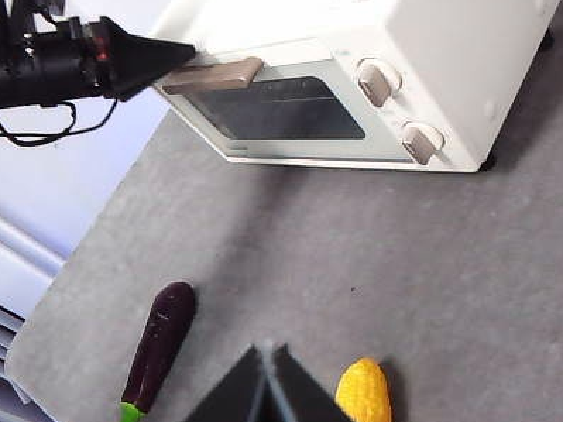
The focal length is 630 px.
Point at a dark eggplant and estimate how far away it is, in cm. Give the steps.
Location: (155, 346)
Opposite edges: (135, 350), (173, 363)
Span in the image = sqrt((173 - 135)^2 + (363 - 350)^2) = 40 px
Real span ≈ 4.2 cm
Depth = focal length * real span / span in the image = 630 * 4.2 / 40 = 66.2 cm
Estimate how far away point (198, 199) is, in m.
0.848
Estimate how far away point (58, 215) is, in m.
1.612
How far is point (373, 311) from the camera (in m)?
0.569
